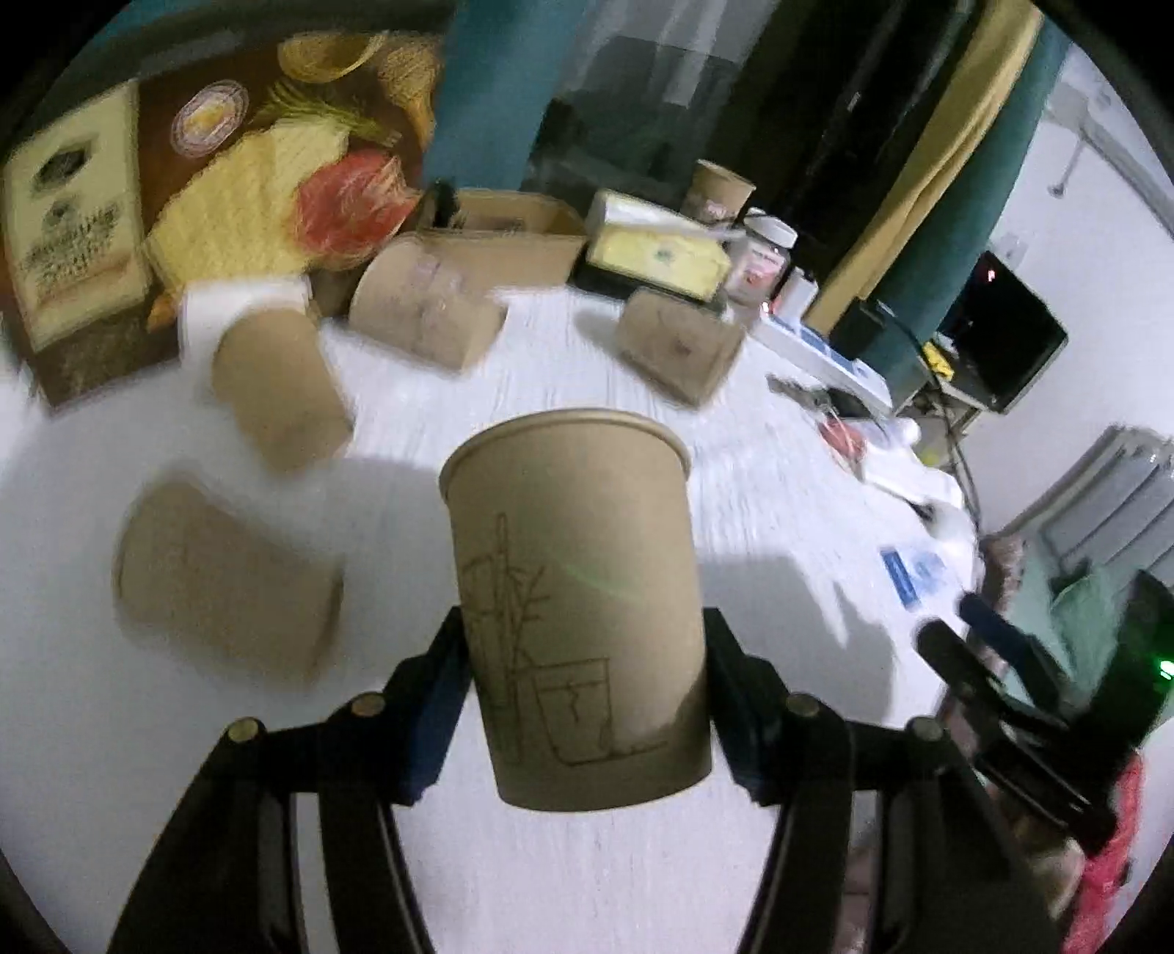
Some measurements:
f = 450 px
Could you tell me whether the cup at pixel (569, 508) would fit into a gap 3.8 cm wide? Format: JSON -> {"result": false}
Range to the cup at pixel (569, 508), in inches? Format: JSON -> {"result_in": 3.6}
